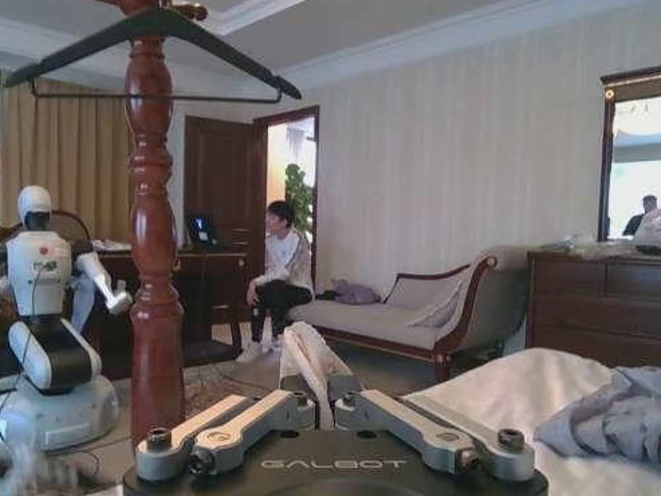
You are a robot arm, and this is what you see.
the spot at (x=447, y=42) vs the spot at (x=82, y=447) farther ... The spot at (x=447, y=42)
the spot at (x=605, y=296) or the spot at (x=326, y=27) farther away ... The spot at (x=326, y=27)
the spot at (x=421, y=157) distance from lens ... 4.12 m
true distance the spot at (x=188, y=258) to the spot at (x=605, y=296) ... 2.47 m
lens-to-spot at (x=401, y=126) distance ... 4.25 m
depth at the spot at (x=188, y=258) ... 3.48 m
